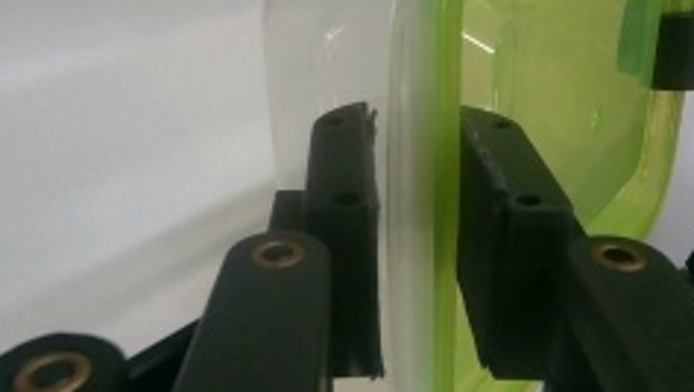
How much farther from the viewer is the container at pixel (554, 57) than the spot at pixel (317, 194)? 4.1 inches
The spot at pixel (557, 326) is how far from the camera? 3.2 inches
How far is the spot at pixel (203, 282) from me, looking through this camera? 7.5 inches
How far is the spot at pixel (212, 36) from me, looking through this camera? 8.9 inches
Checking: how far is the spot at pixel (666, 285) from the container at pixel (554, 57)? 5.2 inches
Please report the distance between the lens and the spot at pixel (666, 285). 2.7 inches
